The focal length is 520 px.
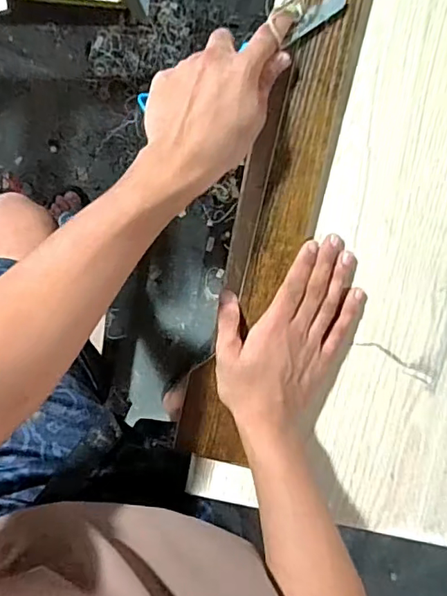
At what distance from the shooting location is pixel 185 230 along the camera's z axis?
54.88 inches

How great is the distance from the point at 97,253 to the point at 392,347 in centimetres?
31.2

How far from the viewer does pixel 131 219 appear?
15.44 inches

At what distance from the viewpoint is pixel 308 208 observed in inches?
19.78

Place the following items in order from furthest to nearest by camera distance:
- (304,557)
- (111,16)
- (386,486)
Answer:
(111,16)
(386,486)
(304,557)

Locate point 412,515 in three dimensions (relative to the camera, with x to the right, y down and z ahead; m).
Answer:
(0.194, 0.225, 0.552)

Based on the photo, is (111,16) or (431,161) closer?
(431,161)

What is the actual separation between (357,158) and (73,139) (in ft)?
3.463

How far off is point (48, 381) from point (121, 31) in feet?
3.942

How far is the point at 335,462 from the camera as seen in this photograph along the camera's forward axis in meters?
0.546

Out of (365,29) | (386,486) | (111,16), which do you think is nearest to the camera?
(365,29)

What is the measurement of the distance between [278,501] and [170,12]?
125.8cm

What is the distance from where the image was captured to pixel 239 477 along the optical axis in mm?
543

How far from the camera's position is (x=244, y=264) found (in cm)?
51.2

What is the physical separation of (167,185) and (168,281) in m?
1.014

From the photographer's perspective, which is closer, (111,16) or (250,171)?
(250,171)

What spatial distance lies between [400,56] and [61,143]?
1.074m

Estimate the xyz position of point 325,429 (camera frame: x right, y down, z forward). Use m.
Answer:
(0.104, 0.136, 0.544)

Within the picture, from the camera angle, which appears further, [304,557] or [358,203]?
[358,203]

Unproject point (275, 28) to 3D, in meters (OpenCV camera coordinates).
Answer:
(0.043, -0.229, 0.453)

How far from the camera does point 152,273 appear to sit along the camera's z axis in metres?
1.416

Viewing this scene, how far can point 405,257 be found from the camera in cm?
51.9

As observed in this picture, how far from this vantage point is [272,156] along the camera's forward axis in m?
0.496
